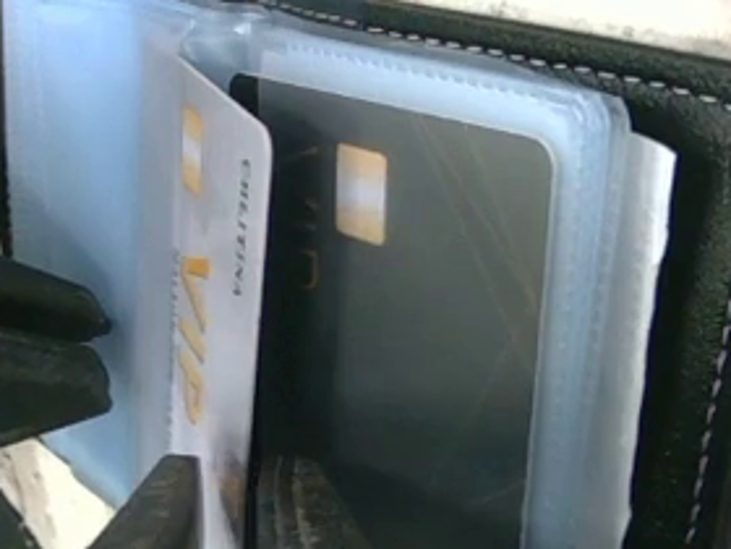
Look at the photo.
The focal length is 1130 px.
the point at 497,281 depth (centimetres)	13
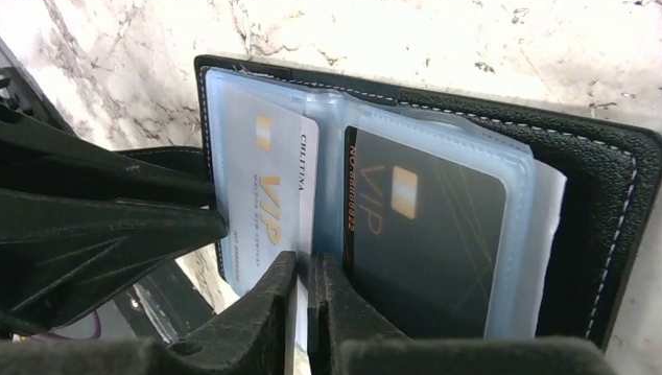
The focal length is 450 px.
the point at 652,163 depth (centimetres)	8
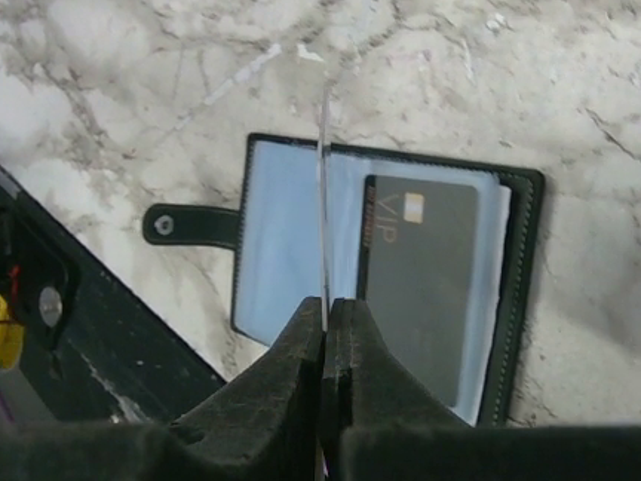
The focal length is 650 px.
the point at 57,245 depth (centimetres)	47
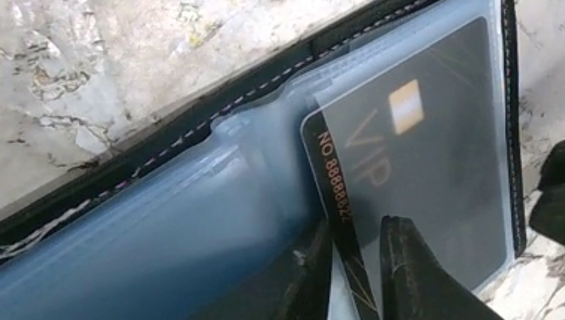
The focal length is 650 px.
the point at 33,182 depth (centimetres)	11
